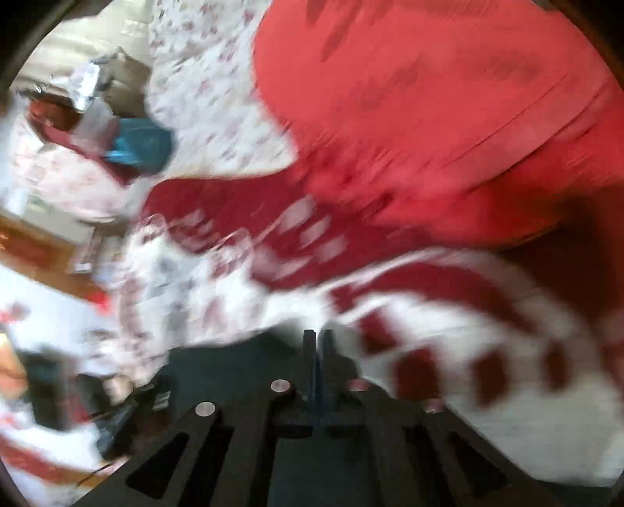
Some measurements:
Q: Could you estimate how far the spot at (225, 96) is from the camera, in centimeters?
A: 32.8 centimeters
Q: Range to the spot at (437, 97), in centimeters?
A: 8.1 centimeters
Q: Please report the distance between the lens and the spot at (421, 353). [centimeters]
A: 9.0 centimeters
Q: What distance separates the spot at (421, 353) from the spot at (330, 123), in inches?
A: 5.6 inches
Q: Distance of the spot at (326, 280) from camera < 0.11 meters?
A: no
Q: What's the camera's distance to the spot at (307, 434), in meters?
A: 0.066 meters
